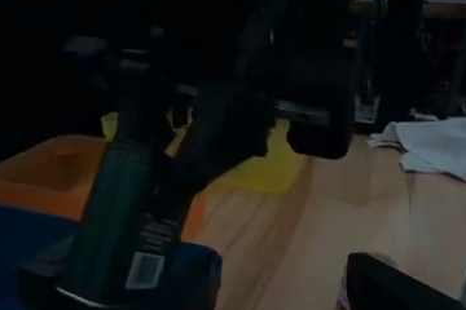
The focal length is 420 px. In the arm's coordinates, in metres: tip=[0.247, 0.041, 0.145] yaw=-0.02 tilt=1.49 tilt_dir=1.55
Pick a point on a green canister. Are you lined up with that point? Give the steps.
Green canister: at (117, 230)
Spot straight below the gripper: below the image
Gap right in the image ≈ -0.073 m
Gap up in the image ≈ 0.089 m
Image right, in the arm's axes = (cos(yaw), sin(yaw)) = (cos(-0.02), sin(-0.02)) = (1.000, -0.020)
Image up, in the arm's axes = (-sin(yaw), cos(yaw)) = (0.020, 1.000)
Move = gap right × image right + gap up × image up = -0.073 × (1.000, -0.020) + 0.089 × (0.020, 1.000) = (-0.071, 0.090) m
New position = tip + move = (0.247, 0.041) + (-0.071, 0.090) = (0.176, 0.131) m
Length of the move = √((-0.071)² + 0.090²) = 0.115 m
Lined up (within 0.02 m)? 0.115 ≥ 0.02, so no
